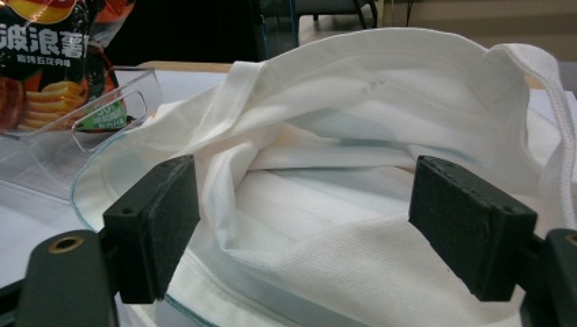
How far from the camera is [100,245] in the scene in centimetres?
6.2

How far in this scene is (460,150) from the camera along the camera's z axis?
221 mm

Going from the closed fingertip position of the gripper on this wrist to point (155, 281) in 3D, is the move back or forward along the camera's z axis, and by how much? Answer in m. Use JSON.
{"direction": "back", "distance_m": 0.040}

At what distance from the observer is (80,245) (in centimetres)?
6.1

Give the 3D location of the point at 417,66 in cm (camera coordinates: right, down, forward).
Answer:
(9.3, -7.0, 21.2)

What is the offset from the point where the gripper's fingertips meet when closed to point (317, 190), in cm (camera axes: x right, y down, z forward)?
(1.6, 1.6, 13.8)

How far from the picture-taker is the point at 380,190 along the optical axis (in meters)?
0.24

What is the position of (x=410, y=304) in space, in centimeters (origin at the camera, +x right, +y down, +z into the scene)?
(5.5, 6.3, 13.2)

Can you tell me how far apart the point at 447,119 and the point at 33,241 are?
1.156ft

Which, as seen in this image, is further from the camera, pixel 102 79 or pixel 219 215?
pixel 102 79

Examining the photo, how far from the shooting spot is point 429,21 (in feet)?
4.34

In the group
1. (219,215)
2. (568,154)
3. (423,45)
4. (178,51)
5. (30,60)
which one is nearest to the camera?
(568,154)

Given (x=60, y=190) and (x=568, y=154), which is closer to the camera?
(x=568, y=154)

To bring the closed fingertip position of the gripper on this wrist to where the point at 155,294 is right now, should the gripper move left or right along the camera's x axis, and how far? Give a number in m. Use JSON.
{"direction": "left", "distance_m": 0.042}

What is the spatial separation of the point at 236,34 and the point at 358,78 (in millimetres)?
1423

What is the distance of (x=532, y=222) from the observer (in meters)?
0.07

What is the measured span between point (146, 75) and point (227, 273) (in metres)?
0.27

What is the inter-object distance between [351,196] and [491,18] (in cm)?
143.0

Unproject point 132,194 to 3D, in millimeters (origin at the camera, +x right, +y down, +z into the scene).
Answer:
(-40, 8, 75)

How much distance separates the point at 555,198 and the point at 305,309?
11.8 cm

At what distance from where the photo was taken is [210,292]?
0.16 meters

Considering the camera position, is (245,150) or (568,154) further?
(245,150)

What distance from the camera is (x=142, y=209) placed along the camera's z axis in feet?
0.22

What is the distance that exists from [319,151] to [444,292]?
6.34 inches

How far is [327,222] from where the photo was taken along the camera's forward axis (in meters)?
0.22

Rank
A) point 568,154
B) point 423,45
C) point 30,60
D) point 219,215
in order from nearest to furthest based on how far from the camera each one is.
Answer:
point 568,154 < point 219,215 < point 423,45 < point 30,60

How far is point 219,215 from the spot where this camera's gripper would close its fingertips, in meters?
0.07
